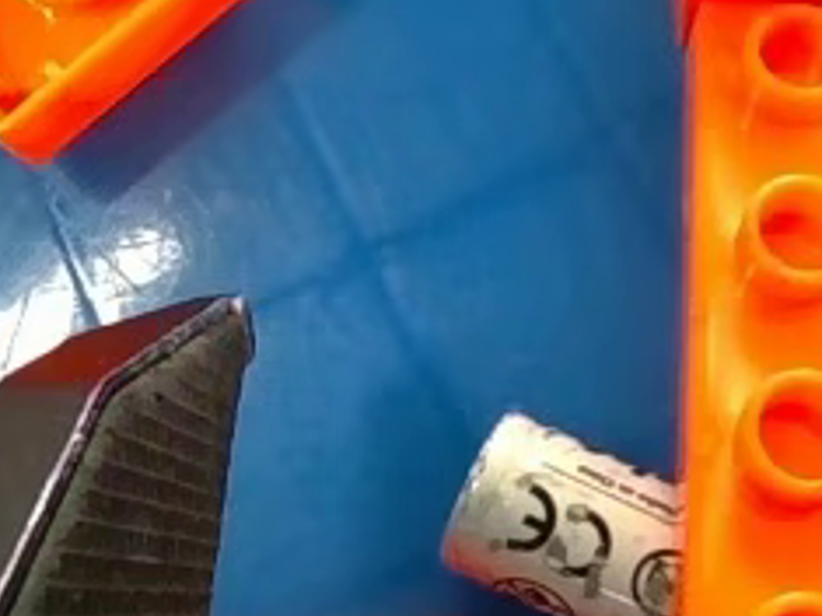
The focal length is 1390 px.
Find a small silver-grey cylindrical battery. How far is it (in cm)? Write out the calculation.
Location: (557, 523)
Endpoints: (547, 610), (615, 461)
Size in pixels = sqrt((615 - 547)^2 + (610 - 461)^2) = 164 px
True size: about 1.3 cm
Depth = focal length * true size / size in pixels = 1390 * 1.3 / 164 = 11.0 cm
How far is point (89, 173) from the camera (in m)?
0.133
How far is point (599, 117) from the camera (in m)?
0.131
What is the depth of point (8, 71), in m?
0.126
